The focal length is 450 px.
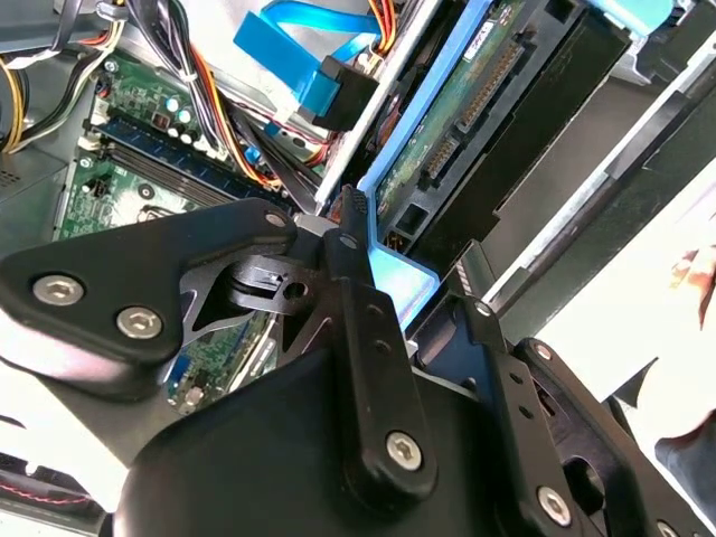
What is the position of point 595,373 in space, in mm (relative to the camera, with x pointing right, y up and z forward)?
(234, -106, 430)

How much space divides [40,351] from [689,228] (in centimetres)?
42.4

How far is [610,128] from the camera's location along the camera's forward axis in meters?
0.169

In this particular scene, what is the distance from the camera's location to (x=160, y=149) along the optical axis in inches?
11.31

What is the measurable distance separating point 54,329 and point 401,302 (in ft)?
0.307

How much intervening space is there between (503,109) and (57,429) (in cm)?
12.1

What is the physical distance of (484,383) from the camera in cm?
9.5

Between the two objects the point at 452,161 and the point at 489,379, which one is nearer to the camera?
the point at 489,379

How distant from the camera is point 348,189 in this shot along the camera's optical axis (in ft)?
0.515

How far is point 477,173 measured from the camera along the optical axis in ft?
0.421

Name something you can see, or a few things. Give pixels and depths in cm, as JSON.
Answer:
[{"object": "disk", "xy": [476, 118], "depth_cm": 12.3}]

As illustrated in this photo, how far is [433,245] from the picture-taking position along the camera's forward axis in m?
0.142

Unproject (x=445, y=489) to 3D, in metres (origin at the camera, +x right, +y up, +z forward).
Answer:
(0.014, -0.036, 0.070)

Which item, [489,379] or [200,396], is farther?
[200,396]

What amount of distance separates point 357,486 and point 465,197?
93 mm

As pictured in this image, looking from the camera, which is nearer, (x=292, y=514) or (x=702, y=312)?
(x=292, y=514)

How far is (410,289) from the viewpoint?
13.5 cm

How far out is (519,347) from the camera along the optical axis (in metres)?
0.122
